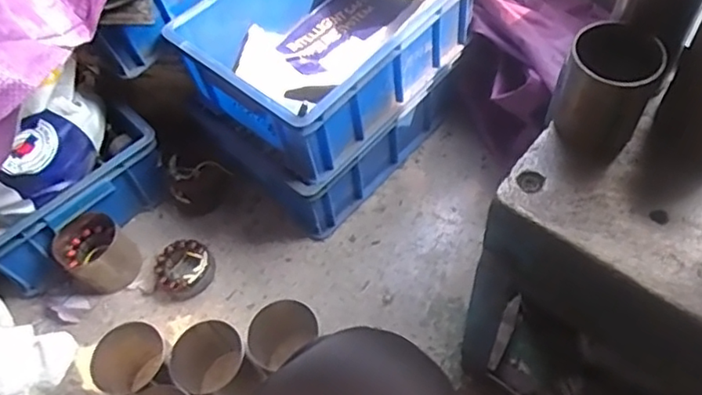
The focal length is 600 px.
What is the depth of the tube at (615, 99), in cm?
49.7
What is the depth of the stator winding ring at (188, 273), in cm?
94.9
